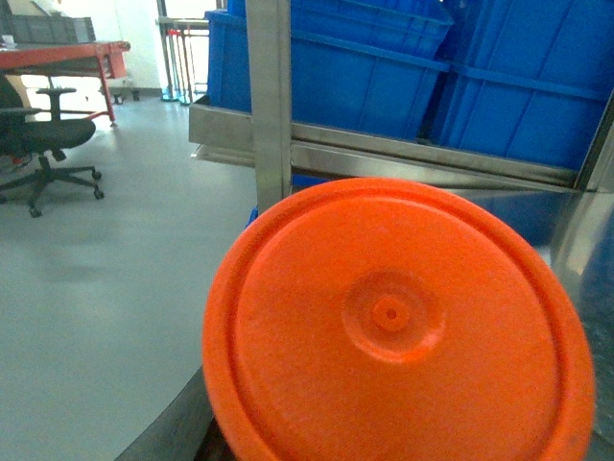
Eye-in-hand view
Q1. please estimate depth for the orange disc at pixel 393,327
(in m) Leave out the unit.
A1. 0.069

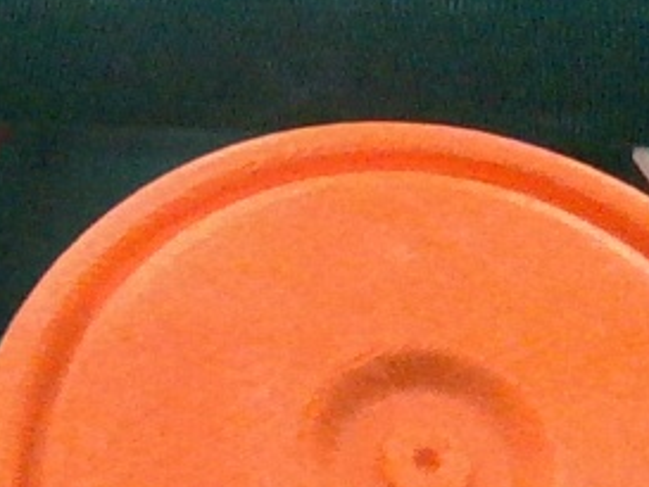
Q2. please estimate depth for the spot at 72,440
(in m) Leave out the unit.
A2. 0.061

